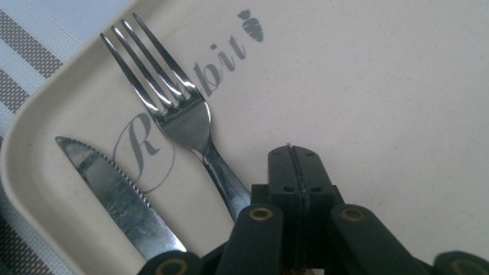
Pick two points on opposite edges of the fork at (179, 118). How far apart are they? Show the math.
Actual span ≈ 2.3 cm
Endpoints: (162, 132), (204, 101)
Span in pixels = √((204 - 162)² + (132 - 101)²) = 52 px
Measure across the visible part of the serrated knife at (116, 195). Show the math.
Actual span ≈ 1.4 cm
Endpoints: (104, 206), (132, 184)
Span in pixels = √((132 - 104)² + (206 - 184)²) = 36 px
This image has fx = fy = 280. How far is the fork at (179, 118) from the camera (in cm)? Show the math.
Depth = focal length · actual span / span in pixels = 280 · 2.3 / 52 = 12.4 cm
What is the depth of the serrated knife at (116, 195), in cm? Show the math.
Depth = focal length · actual span / span in pixels = 280 · 1.4 / 36 = 10.9 cm
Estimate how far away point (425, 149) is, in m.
0.116
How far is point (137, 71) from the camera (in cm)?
13.2
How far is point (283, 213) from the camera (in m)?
0.071
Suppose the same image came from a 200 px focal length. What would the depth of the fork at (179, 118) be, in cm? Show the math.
Depth = focal length · actual span / span in pixels = 200 · 2.3 / 52 = 8.8 cm
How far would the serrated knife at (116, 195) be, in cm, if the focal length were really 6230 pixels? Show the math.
Depth = focal length · actual span / span in pixels = 6230 · 1.4 / 36 = 242.3 cm
